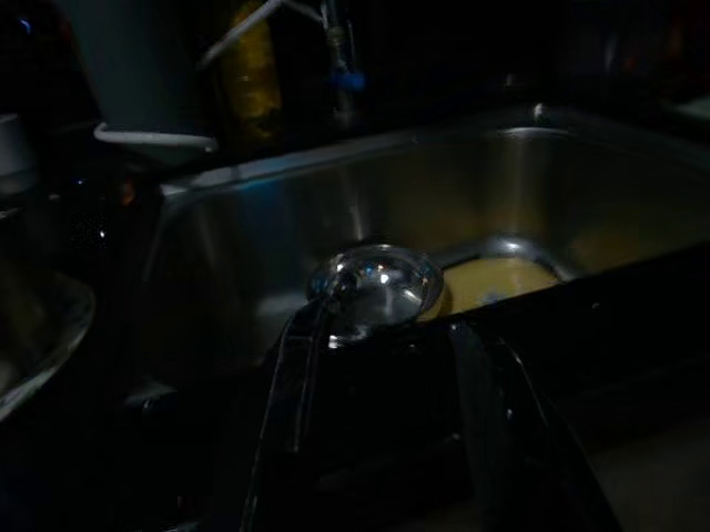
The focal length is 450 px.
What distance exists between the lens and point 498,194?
2.034ft

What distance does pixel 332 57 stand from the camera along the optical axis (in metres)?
0.557

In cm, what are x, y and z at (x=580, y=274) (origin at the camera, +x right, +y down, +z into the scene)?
(28.3, 1.7, 57.4)

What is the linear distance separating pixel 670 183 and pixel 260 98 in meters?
0.470

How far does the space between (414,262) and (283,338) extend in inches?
19.28

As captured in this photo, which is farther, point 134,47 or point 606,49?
point 606,49

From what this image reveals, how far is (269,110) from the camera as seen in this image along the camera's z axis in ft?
1.910

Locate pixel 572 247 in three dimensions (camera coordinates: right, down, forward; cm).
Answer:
(27.3, -1.7, 57.6)

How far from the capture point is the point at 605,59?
628 millimetres

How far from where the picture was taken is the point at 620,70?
62.7 cm

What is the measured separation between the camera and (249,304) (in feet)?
1.901

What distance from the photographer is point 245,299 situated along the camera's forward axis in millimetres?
575

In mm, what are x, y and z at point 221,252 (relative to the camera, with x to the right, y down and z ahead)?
(-163, -11, 538)

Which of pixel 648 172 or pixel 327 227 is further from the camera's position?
pixel 327 227

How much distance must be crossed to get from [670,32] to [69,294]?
0.789 meters

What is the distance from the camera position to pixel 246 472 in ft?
0.203

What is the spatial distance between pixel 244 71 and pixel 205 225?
197 mm

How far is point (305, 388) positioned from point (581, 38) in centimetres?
72.2

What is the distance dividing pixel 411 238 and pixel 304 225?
0.497 ft

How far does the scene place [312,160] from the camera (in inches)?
21.88
